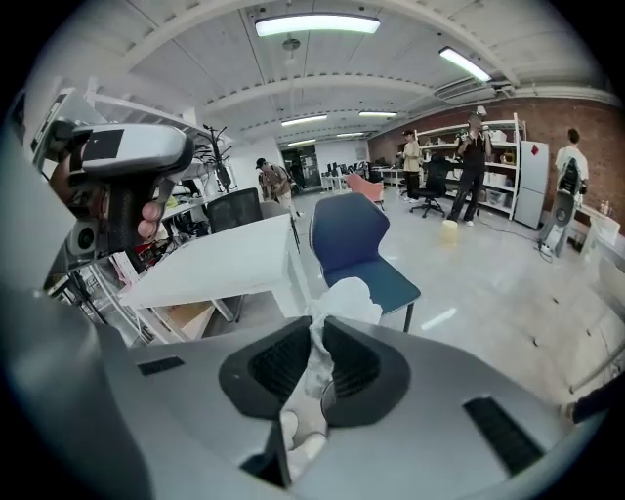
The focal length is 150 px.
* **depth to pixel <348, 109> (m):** 3.5
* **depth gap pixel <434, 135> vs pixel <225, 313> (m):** 1.8
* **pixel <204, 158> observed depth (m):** 1.3
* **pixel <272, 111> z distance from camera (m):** 3.0
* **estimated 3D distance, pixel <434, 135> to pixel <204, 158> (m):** 5.2
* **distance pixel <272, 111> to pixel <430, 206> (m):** 4.4
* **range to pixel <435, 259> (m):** 1.3
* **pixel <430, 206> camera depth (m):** 2.4
